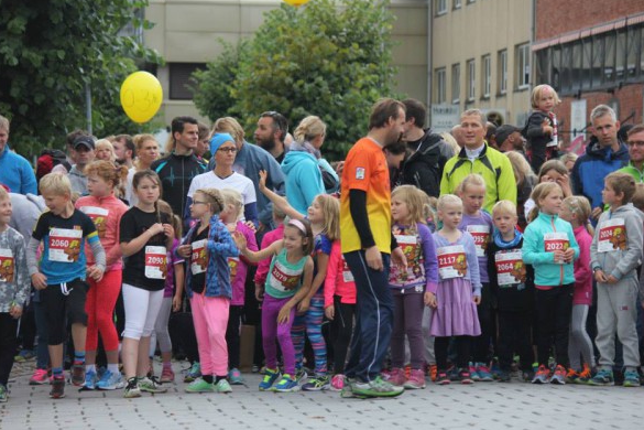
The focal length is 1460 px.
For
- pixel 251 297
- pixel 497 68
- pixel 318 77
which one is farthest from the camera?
pixel 497 68

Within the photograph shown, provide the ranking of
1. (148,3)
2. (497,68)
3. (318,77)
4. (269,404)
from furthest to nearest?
(497,68)
(318,77)
(148,3)
(269,404)

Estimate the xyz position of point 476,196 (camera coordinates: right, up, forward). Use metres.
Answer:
(1.31, 0.15, 12.36)

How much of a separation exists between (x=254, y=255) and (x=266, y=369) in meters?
0.95

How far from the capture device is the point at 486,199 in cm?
1290

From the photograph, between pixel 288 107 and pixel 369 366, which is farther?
pixel 288 107

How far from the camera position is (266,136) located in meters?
14.0

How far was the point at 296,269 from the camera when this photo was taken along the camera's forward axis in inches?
469

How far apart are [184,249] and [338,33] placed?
26514mm

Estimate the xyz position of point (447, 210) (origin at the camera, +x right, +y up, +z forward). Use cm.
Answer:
(103, 4, 1200)

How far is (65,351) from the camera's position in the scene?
1358cm

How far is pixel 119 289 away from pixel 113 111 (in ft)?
108

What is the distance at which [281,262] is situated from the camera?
11970mm

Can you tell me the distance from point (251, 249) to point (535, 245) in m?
2.40

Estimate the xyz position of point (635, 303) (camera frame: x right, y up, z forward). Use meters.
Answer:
(2.65, -0.75, 12.29)

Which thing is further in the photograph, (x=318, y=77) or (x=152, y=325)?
(x=318, y=77)

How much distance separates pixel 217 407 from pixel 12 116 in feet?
33.0

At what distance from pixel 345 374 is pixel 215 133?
2.95m

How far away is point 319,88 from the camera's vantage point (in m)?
35.9

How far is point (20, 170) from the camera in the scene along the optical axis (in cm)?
1415

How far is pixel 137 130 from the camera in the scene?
162 ft

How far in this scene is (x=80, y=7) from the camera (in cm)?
1978
